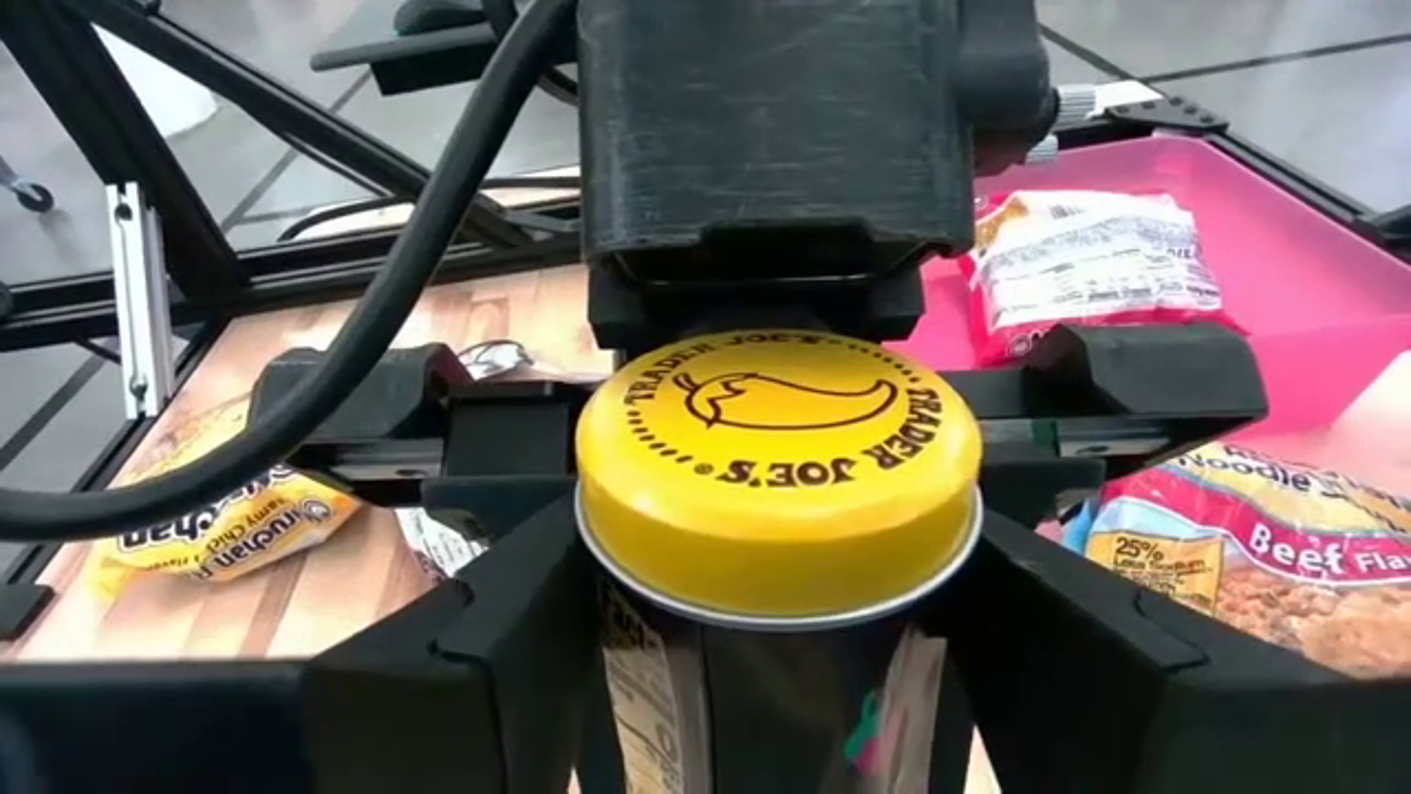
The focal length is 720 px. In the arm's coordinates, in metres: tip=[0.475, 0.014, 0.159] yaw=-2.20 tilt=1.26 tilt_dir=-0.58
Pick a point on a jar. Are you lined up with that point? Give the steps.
Jar: pixel (777, 473)
Spot straight below the gripper: (776, 522)
Gap right in the picture ≈ 0.000 m
Gap up in the picture ≈ -0.021 m (measured in the arm's xy plane; from this camera angle, the point appears above the landing spot)
Picture right, in the arm's axes = (cos(yaw), sin(yaw)) = (cos(-2.20), sin(-2.20)) = (-0.589, -0.808)
Picture up, in the arm's axes = (-sin(yaw), cos(yaw)) = (0.808, -0.589)
Move = gap right · picture right + gap up · picture up = 0.000 · (-0.589, -0.808) + (-0.021) · (0.808, -0.589) = (-0.017, 0.012) m
Goal = tip + move = (0.475, 0.014) + (-0.017, 0.012) = (0.458, 0.026) m
Distance to move = √((-0.017)² + 0.012²) = 0.021 m
Lined up (within 0.02 m)? 0.021 ≥ 0.02, so no
